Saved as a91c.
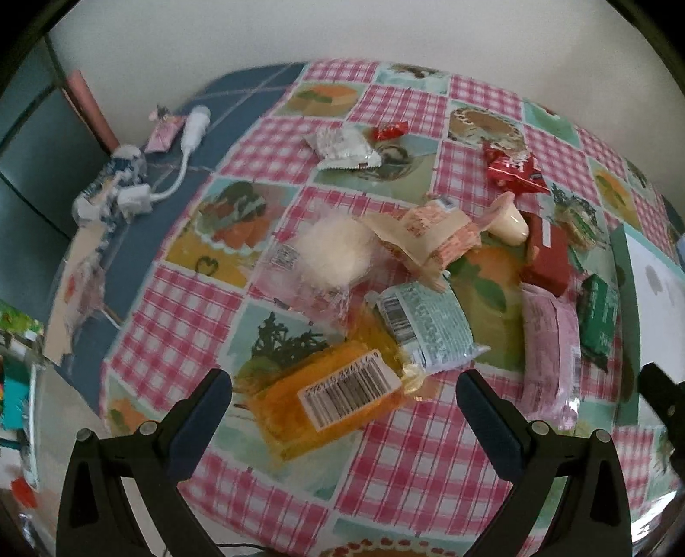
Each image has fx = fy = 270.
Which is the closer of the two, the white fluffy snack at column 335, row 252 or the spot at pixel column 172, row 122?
Of the white fluffy snack at column 335, row 252 and the spot at pixel column 172, row 122, nearest the camera position is the white fluffy snack at column 335, row 252.
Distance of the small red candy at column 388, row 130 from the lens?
The z-distance from the camera to the small red candy at column 388, row 130 is 26.7 cm.
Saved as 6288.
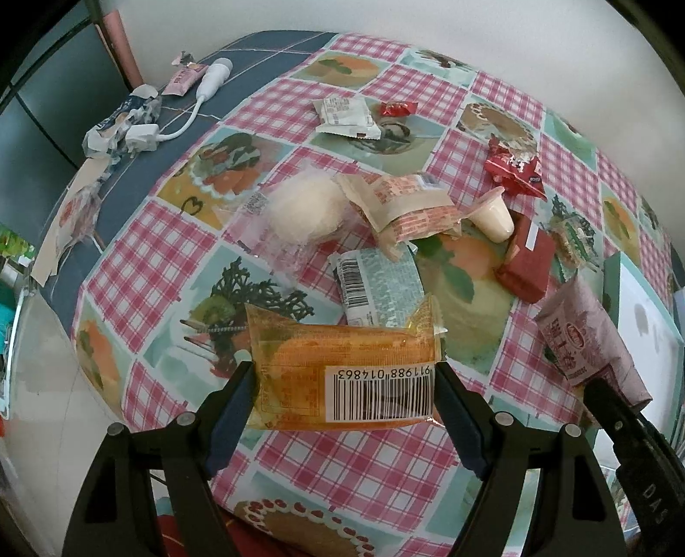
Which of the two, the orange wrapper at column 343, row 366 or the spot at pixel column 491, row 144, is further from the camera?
When the orange wrapper at column 343, row 366 and the spot at pixel column 491, row 144 are compared by camera distance, the farther is the spot at pixel column 491, row 144.
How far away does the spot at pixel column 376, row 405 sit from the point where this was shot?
The range from the camera to the spot at pixel column 376, row 405 is 9.6 cm.
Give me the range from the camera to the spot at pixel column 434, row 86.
In camera coordinates, the spot at pixel column 434, row 86 has a depth of 29.5 cm.
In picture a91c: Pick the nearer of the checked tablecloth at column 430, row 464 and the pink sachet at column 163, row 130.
Between the checked tablecloth at column 430, row 464 and the pink sachet at column 163, row 130, the one more in the foreground is the checked tablecloth.
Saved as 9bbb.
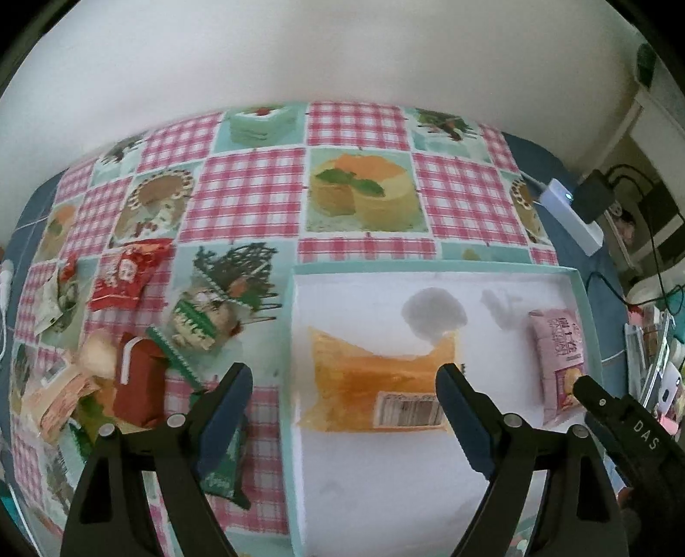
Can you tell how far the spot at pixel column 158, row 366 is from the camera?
The distance between the lens and the spot at pixel column 158, row 366 is 16.2 cm.
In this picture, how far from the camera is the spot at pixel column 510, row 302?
The image puts the spot at pixel column 510, row 302 at a depth of 21.4 cm.
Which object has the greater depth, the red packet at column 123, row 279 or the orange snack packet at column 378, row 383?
As for the red packet at column 123, row 279 and the orange snack packet at column 378, row 383, the farther away is the red packet.
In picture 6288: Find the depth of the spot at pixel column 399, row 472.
From the lens, the spot at pixel column 399, row 472 is about 14.0 cm away.
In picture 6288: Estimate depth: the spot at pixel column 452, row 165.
Seen from the camera, the spot at pixel column 452, row 165 lies at a depth of 23.9 cm.
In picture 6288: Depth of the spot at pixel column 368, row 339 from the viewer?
The depth of the spot at pixel column 368, row 339 is 10.6 cm.
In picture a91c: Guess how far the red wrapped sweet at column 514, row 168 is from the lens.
By my estimate, the red wrapped sweet at column 514, row 168 is 20.7 cm from the camera.
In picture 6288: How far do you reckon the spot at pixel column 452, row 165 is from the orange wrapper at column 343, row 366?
The distance of the spot at pixel column 452, row 165 from the orange wrapper at column 343, row 366 is about 23.4 cm.
